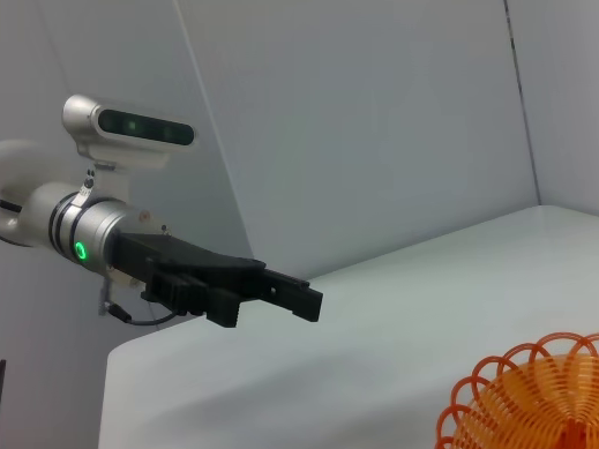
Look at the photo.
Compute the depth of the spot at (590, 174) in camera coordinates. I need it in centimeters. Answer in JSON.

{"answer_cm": 81.9}

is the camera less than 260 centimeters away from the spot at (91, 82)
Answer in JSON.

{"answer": true}

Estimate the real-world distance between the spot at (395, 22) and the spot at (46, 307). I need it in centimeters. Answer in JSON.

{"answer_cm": 78.2}

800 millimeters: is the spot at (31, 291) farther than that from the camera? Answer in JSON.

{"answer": true}

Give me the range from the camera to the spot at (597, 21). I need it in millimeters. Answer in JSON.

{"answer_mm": 727}

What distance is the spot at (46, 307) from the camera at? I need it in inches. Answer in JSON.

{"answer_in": 49.0}

